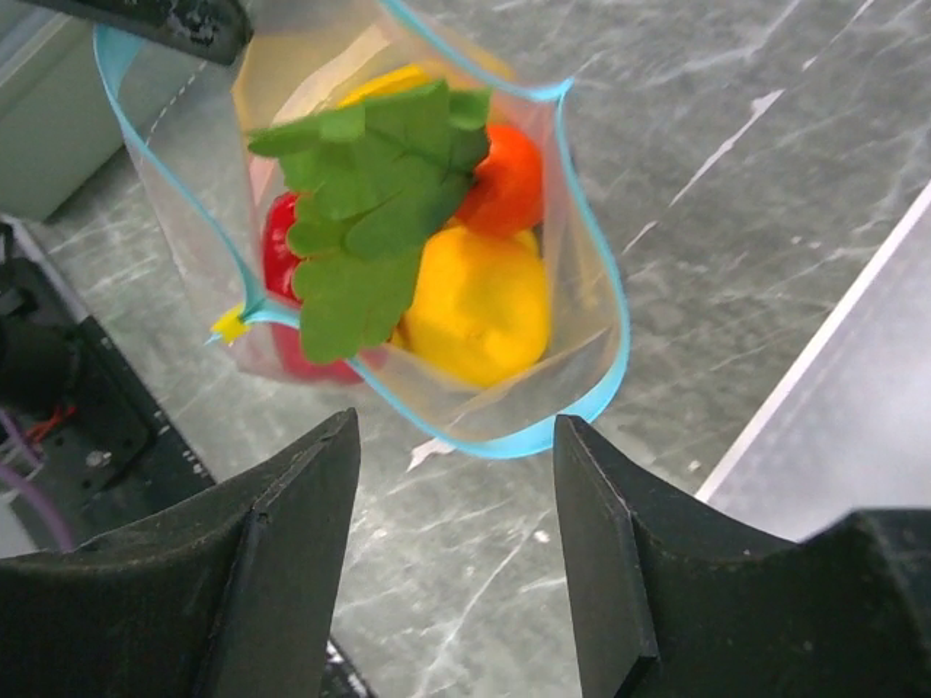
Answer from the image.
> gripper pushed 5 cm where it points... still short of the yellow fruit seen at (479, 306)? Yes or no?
yes
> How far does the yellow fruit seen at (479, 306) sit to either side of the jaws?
right by 0.4 cm
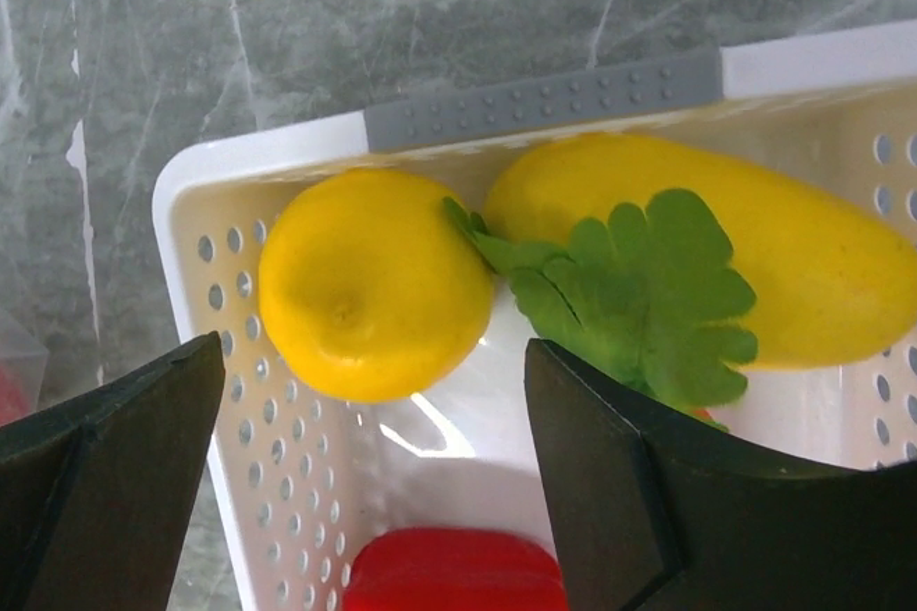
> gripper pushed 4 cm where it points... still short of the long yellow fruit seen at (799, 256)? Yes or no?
no
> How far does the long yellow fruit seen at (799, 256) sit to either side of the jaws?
right by 10.4 cm
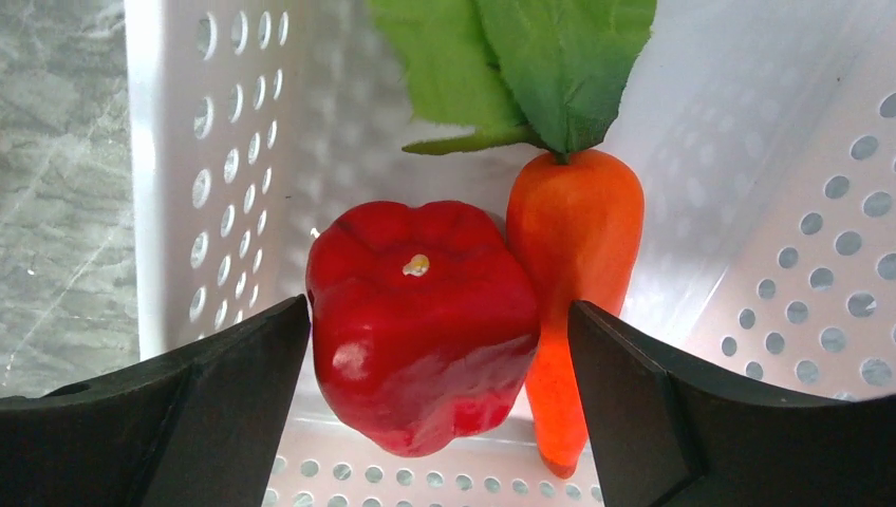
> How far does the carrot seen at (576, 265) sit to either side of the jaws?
right by 4.3 cm
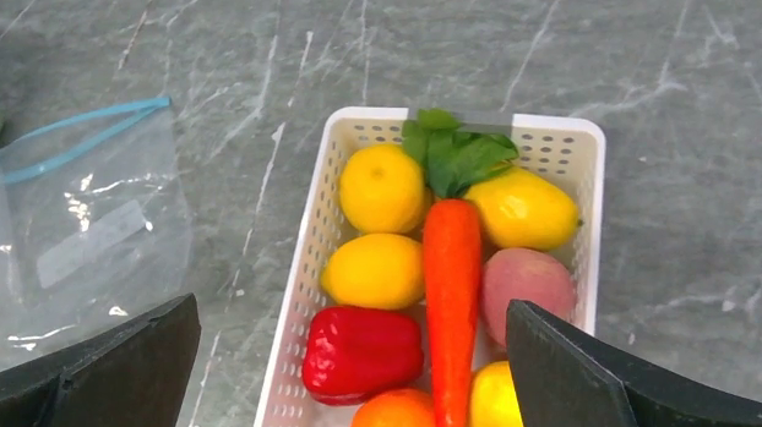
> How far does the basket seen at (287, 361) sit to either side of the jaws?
left by 5.6 cm
